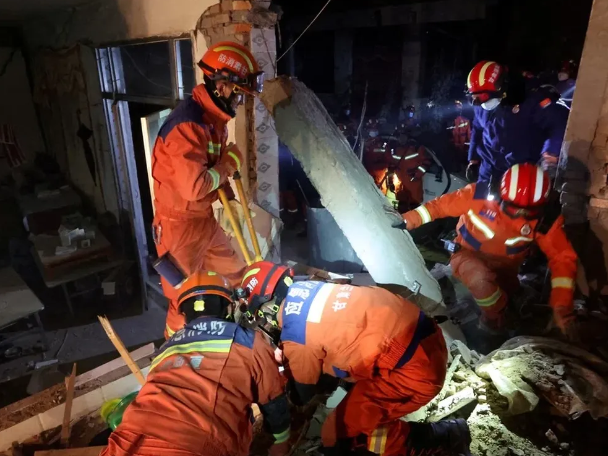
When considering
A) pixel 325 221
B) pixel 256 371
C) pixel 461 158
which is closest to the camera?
pixel 256 371

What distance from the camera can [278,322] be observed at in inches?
88.1

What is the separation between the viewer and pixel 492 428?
103 inches

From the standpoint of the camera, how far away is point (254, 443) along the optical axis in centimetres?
267

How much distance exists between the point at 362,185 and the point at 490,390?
5.49 ft

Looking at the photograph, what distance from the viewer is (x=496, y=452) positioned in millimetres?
2491

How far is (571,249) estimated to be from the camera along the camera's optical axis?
3.27 m

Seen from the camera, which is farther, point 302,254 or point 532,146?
point 302,254

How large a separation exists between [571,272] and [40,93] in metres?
7.95

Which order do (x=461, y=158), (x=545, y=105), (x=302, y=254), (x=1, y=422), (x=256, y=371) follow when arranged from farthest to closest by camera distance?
(x=461, y=158), (x=302, y=254), (x=545, y=105), (x=1, y=422), (x=256, y=371)

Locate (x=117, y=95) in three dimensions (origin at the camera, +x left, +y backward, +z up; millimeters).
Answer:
(2274, -5364, 1608)

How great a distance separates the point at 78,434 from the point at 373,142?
18.5ft

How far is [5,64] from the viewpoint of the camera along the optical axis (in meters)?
7.49

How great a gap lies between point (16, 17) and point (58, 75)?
887mm

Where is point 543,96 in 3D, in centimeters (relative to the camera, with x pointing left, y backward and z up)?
(-224, -445, 124)

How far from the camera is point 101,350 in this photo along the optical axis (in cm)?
550

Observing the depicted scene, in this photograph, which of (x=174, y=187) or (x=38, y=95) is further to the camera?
(x=38, y=95)

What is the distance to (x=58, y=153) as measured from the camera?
7.74m

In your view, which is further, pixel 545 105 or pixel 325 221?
pixel 325 221

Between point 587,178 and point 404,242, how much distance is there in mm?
1361

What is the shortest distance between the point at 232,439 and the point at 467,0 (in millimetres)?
12031

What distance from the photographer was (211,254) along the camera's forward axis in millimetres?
3715

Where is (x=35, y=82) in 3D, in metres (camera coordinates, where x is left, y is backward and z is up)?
(4.60, -7.46, 2.49)
